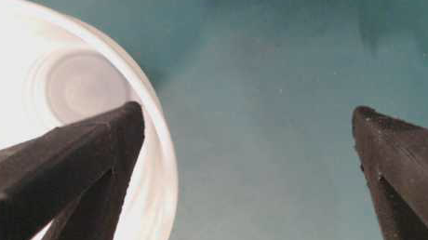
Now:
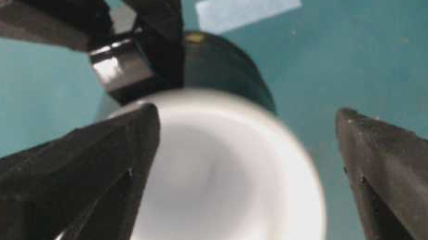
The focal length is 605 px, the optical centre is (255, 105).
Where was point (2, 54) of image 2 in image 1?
out of view
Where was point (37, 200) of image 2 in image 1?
on the gripper
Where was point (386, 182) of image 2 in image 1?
on the gripper
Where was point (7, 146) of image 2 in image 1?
out of view
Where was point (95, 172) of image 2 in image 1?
on the gripper
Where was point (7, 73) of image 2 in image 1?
out of view
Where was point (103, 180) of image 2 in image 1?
on the gripper
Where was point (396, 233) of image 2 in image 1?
on the gripper
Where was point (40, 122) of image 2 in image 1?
out of view
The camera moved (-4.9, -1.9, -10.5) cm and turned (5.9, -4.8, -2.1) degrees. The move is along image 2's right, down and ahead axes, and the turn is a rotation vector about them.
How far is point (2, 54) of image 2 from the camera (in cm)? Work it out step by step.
Match in image 1: out of view, so can't triangulate
Depth ≈ 31.0 cm
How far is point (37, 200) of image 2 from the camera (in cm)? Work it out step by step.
Match in image 1: it moves with the camera, so can't triangulate
Depth ≈ 8.9 cm
